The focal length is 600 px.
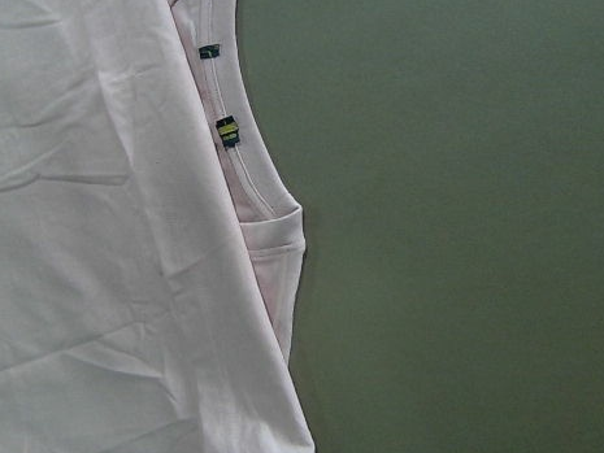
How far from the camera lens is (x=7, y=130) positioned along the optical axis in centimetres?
41.3

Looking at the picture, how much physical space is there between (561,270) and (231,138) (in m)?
0.20

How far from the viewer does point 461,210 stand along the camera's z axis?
316mm

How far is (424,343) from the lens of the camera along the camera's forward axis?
1.075ft

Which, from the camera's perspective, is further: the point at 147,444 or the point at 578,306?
the point at 147,444

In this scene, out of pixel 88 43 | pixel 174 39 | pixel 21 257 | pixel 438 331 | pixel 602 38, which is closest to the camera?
pixel 602 38

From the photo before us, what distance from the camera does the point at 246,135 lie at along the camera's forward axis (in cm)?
35.5

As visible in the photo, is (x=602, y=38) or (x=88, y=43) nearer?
(x=602, y=38)

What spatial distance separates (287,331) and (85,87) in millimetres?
205

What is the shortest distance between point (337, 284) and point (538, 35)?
6.66 inches

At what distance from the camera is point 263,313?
14.03 inches

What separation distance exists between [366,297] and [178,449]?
0.514 ft

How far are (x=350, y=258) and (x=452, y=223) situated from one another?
0.06m

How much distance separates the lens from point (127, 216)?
0.38 metres

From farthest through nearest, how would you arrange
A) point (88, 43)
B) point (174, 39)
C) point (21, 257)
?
point (21, 257), point (88, 43), point (174, 39)

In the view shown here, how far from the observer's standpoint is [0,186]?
0.42m

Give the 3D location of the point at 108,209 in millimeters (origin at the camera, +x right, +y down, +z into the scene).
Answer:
(-125, -11, 389)

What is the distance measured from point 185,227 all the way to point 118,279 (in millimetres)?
61

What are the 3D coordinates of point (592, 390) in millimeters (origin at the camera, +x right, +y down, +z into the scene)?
(144, 81, 301)

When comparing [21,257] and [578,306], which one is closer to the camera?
[578,306]

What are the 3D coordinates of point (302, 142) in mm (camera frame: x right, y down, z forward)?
(0, -49, 344)

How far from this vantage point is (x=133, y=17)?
36.9 cm

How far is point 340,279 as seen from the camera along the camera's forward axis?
34.1 centimetres
